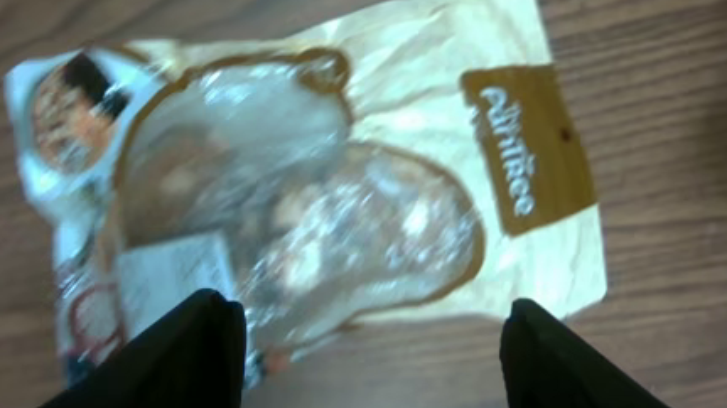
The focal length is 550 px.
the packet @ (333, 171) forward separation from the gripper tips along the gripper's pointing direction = 13.4 cm
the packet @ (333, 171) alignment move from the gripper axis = left by 1.4 cm, down by 4.9 cm
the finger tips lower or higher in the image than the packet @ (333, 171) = lower
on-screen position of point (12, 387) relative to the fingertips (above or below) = below
